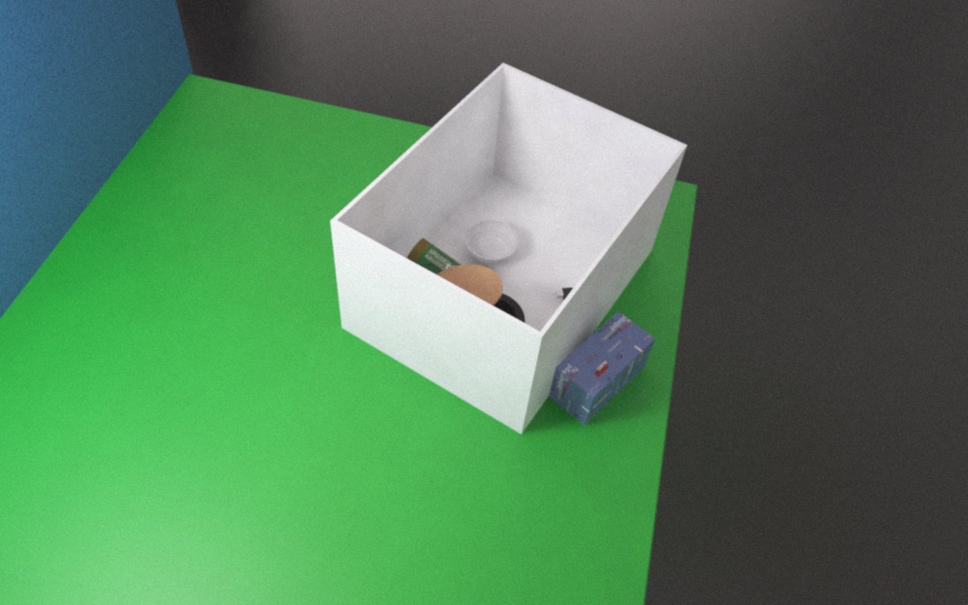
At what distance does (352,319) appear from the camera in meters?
1.165

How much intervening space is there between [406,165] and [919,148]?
81.41 inches

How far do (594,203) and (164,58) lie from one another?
769 millimetres

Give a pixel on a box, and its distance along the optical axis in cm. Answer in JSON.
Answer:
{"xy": [600, 367], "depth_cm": 110.0}

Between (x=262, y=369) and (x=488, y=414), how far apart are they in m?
0.316

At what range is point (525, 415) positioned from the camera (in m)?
1.080

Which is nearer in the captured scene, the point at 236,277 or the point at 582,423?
the point at 582,423

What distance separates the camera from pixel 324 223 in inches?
52.01

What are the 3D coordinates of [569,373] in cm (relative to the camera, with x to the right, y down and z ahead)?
(11.1, 9.3, 109.1)

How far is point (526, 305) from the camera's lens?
124.3cm

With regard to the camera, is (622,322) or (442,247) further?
(442,247)

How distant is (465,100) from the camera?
1187 millimetres

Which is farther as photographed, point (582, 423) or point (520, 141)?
point (520, 141)

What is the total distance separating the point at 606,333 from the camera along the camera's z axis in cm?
113.5

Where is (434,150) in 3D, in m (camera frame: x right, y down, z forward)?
(-0.069, -0.213, 1.174)

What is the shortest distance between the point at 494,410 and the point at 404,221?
0.301 metres

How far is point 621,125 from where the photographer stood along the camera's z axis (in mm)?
1195

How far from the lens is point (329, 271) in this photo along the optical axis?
1261 mm
